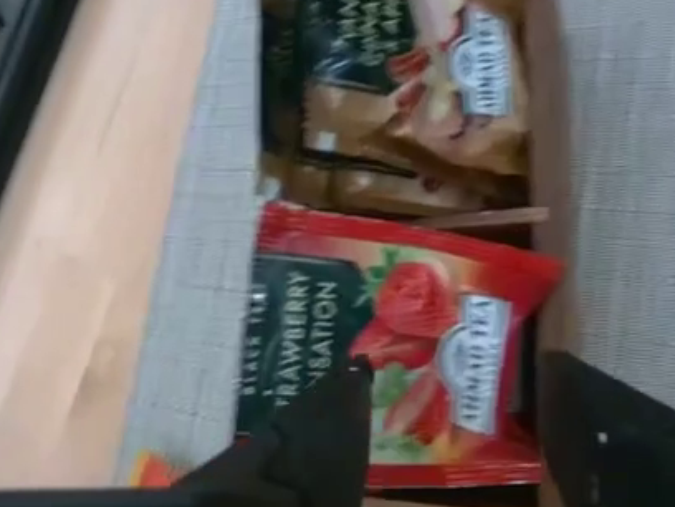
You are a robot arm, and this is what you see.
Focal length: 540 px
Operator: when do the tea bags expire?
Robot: Can't tell, no expiry date is readable in the photo.
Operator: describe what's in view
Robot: A wrist or gripper camera looks down at an open box with compartments holding wrapped Ahmad Tea sachets. A red strawberry one lies in the nearer compartment, with brownish ones beyond the divider. Dark gripper fingers reach in from the bottom of the frame.
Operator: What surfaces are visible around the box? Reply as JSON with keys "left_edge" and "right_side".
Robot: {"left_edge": "light wood", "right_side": "grey woven fabric"}
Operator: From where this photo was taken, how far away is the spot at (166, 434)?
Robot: approx. 24.3 centimeters
